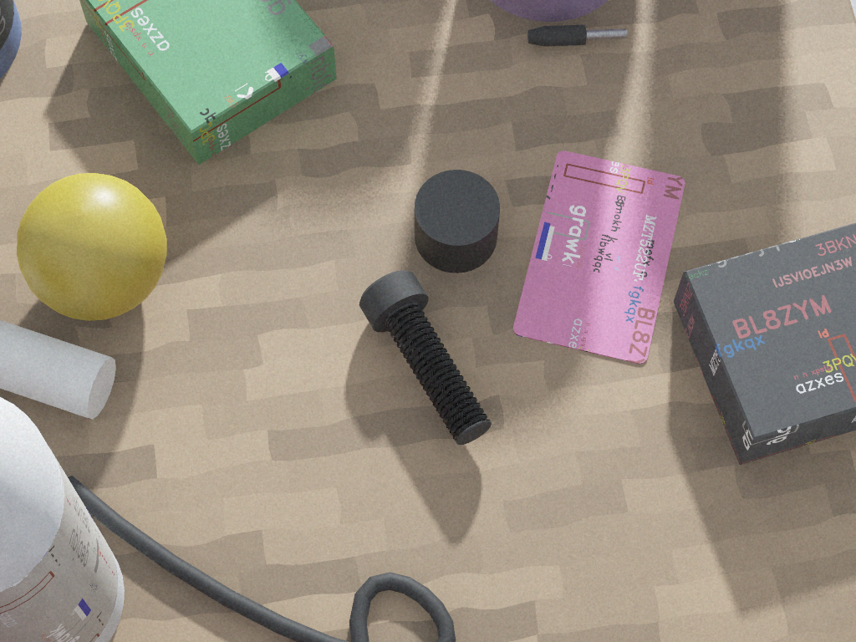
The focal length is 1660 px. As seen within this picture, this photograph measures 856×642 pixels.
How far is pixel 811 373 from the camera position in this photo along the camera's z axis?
619mm

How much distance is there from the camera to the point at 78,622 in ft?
1.85

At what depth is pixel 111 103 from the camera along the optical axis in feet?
2.29

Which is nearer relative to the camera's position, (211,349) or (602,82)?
(211,349)

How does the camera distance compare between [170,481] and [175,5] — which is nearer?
[170,481]

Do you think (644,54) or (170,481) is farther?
(644,54)

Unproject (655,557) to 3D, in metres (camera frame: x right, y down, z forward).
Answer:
(0.085, 0.088, 0.620)

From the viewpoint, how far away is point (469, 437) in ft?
2.06

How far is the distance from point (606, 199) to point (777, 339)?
0.324 feet

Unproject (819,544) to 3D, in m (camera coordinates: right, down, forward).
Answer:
(0.147, 0.084, 0.623)

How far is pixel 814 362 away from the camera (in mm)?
621

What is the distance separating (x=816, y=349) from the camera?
62.3 cm

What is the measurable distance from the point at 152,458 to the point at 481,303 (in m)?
0.14

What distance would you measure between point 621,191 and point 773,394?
115 mm

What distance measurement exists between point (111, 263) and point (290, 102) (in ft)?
0.40

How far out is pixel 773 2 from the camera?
2.365 ft

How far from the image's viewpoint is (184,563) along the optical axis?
0.61 m
